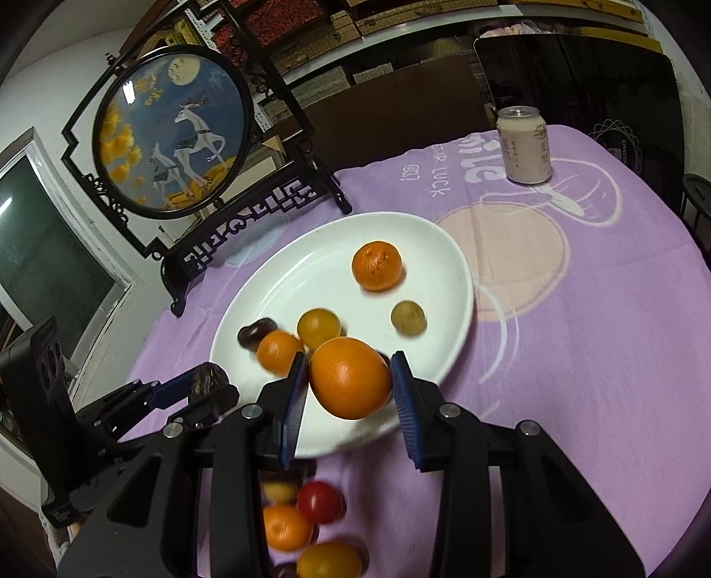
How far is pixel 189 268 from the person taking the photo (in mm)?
487

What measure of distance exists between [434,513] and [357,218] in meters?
0.289

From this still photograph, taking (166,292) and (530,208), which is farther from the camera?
(166,292)

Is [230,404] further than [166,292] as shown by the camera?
No

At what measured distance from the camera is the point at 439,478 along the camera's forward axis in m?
0.130

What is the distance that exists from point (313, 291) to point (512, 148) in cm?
28.6

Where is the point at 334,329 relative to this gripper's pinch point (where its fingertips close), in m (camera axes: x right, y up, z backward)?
(-0.015, 0.005, -0.087)

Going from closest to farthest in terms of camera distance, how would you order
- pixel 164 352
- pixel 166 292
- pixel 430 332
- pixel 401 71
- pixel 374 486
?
1. pixel 374 486
2. pixel 430 332
3. pixel 164 352
4. pixel 401 71
5. pixel 166 292

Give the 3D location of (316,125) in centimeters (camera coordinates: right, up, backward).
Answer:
(-14.6, 67.2, -96.3)

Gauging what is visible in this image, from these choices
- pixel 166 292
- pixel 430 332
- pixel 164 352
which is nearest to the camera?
pixel 430 332

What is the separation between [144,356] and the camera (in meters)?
0.412

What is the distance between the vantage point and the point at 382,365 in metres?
0.116

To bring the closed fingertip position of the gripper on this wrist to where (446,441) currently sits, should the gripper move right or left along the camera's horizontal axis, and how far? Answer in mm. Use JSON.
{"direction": "right", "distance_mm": 26}

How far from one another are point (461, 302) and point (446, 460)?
13.4cm

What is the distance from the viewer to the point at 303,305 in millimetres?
289

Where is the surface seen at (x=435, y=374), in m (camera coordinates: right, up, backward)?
(0.049, -0.049, -0.149)

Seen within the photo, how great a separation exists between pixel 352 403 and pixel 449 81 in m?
1.036

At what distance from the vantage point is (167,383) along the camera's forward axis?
0.543ft

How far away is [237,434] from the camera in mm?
65

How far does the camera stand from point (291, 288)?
315 mm

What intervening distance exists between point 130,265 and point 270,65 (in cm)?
122.4

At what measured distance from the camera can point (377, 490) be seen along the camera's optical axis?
0.460 feet

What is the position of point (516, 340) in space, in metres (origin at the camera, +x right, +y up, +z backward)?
(0.115, -0.035, -0.165)

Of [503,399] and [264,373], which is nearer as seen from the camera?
[503,399]

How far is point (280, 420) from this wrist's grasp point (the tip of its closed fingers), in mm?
60

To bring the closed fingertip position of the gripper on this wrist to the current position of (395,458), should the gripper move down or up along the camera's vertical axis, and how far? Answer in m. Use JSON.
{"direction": "down", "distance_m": 0.073}

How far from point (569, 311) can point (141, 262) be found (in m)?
1.526
